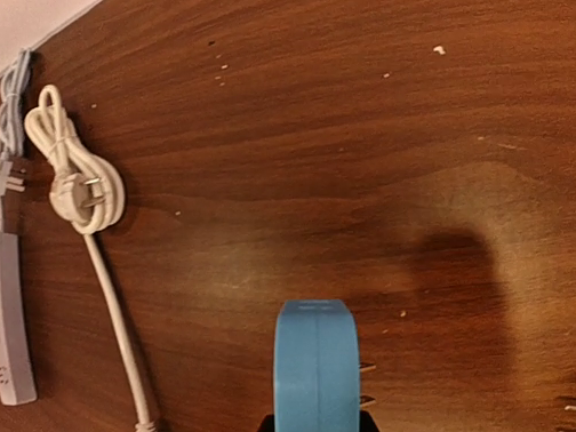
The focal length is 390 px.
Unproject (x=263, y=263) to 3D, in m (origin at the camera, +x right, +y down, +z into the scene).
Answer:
(-0.013, 0.026, 0.209)

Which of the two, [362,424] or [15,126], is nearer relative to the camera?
[362,424]

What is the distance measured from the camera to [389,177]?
7.30 inches

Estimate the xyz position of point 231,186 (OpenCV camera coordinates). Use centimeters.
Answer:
(-3.3, -1.7, 22.6)

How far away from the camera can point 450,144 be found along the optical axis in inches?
6.85

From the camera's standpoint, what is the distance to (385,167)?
0.187m

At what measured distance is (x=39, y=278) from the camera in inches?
12.30

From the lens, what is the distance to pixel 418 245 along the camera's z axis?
0.174m

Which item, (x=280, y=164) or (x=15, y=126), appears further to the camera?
(x=15, y=126)

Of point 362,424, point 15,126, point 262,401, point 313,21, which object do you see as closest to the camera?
point 362,424

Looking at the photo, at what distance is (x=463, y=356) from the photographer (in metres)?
0.157

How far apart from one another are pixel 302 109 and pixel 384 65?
2.04 inches

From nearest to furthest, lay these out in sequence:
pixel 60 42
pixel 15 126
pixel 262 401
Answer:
pixel 262 401 → pixel 15 126 → pixel 60 42

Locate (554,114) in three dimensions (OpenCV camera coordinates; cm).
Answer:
(12.8, -5.0, 15.2)

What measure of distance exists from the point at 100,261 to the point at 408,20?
10.21 inches

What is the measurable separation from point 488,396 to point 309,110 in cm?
17.4

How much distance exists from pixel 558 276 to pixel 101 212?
10.71 inches

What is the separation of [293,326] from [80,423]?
0.301m

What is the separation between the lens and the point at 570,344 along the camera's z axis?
13.5 cm

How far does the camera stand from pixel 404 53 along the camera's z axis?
191 millimetres

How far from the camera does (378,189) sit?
187 millimetres

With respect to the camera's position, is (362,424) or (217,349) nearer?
(362,424)

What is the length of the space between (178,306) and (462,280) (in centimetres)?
16.4
